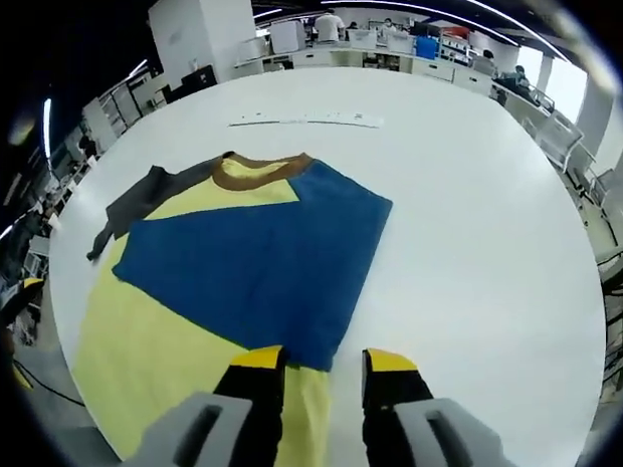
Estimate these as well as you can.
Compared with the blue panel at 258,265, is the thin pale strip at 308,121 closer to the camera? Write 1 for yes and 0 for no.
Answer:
0
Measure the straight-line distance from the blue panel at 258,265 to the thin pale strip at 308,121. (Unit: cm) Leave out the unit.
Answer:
26.4
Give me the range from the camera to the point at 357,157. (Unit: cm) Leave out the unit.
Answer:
23.8
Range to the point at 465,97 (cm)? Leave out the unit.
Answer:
40.8
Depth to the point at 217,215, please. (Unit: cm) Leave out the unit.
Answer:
20.2
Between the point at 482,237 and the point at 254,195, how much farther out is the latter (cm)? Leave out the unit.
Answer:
6.0
